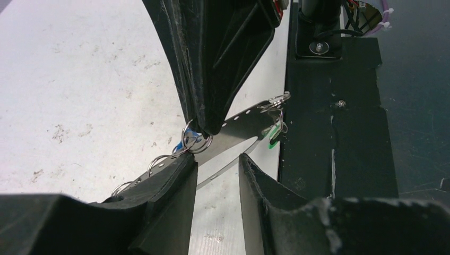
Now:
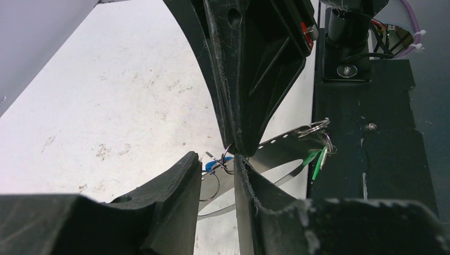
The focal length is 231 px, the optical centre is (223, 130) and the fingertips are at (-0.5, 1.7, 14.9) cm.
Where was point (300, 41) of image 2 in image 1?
[268, 9]
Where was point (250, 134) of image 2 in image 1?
[214, 110]
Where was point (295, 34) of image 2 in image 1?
[264, 1]
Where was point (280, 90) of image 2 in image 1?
[247, 62]
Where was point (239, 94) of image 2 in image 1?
[201, 66]
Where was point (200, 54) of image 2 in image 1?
[158, 19]
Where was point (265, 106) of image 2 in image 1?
[231, 80]
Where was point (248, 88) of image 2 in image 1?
[212, 60]
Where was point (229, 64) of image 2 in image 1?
[190, 30]
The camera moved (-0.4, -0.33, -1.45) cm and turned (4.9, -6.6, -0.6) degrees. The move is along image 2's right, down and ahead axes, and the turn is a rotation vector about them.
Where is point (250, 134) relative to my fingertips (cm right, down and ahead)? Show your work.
Same point in image 1: (214, 110)
Lens distortion: small
Without the rotation = (214, 110) rotated by (-4.9, 6.6, 0.6) degrees = (241, 130)
Shift in x = 241 − 250 = -9 px, too small to triangulate
Depth ≈ 14.2 cm
Right of the camera = (x − centre x) × depth ÷ focal length = (250 − 223) × 14.2 ÷ 231 = 1.7 cm
Down from the camera = (y − centre y) × depth ÷ focal length = (134 − 130) × 14.2 ÷ 231 = 0.2 cm
From the fingertips = (right, down, depth) − fingertips = (1.7, 0.2, 14.2) − (-0.5, 1.7, 14.9) = (2.2, -1.5, -0.7) cm
Between the fingers? maybe
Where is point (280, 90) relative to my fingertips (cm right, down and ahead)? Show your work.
Same point in image 1: (247, 62)
Lens distortion: small
Without the rotation = (247, 62) rotated by (-4.9, 6.6, 0.6) degrees = (274, 82)
Shift in y = 82 − 90 = -8 px, too small to triangulate
Depth ≈ 15.4 cm
Right of the camera = (x − centre x) × depth ÷ focal length = (280 − 223) × 15.4 ÷ 231 = 3.8 cm
Down from the camera = (y − centre y) × depth ÷ focal length = (90 − 130) × 15.4 ÷ 231 = -2.7 cm
From the fingertips = (right, down, depth) − fingertips = (3.8, -2.7, 15.4) − (-0.5, 1.7, 14.9) = (4.3, -4.4, 0.5) cm
Between the fingers? no
